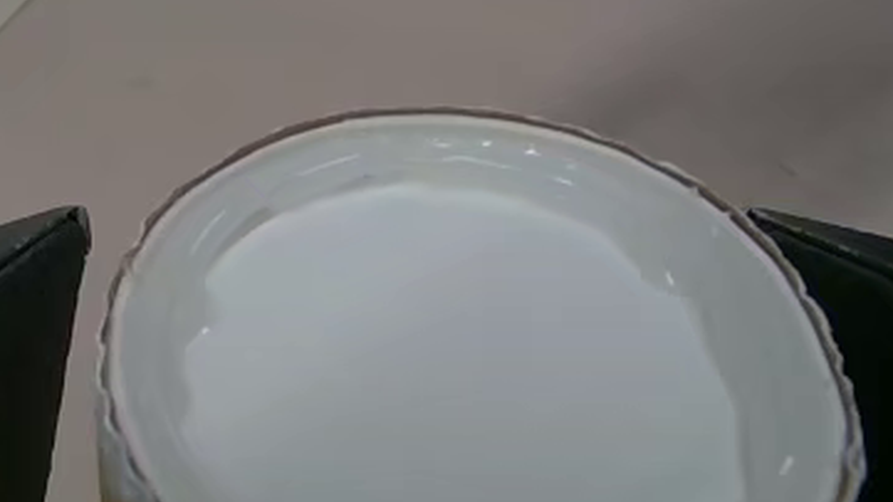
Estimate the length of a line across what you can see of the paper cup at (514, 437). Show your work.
Real size ≈ 5.2 cm
Edge pixels: (100, 441), (859, 435)
Size in pixels = sqrt((859 - 100)^2 + (441 - 435)^2) = 759 px
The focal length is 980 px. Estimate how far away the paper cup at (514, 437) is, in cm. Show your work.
Distance = focal length * real size / size in pixels = 980 * 5.2 / 759 = 6.7 cm
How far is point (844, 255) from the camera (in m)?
0.08
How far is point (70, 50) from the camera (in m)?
0.42
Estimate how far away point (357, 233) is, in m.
0.09
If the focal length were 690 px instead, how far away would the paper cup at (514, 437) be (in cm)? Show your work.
Distance = focal length * real size / size in pixels = 690 * 5.2 / 759 = 4.7 cm
